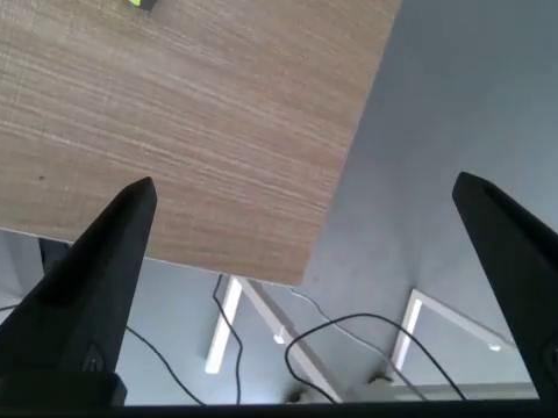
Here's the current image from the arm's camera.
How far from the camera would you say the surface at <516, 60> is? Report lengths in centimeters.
142 cm
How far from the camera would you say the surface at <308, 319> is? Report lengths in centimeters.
127 cm
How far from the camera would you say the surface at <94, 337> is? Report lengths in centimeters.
8 cm
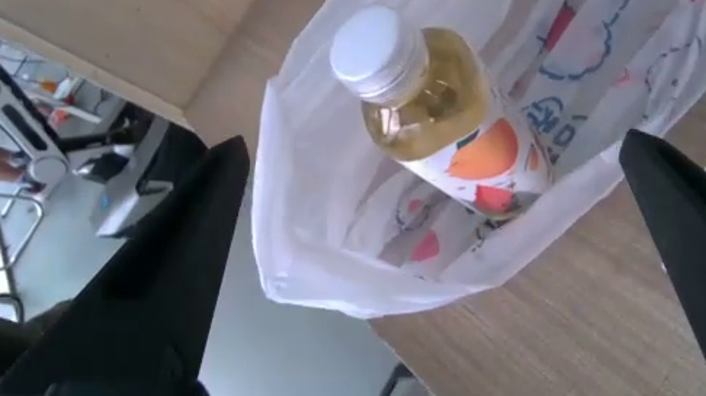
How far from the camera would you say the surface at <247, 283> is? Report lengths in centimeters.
161 cm
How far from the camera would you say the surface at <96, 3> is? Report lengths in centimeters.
54 cm
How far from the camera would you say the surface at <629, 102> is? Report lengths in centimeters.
29 cm
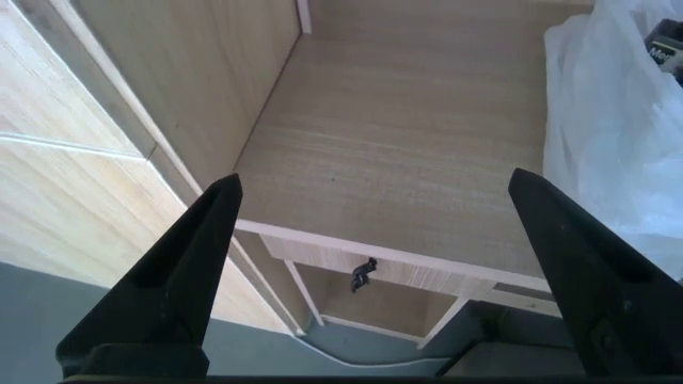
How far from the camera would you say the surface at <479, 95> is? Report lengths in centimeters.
45 cm
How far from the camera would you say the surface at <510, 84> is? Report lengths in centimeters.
46 cm
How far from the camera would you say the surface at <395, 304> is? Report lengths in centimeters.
90 cm
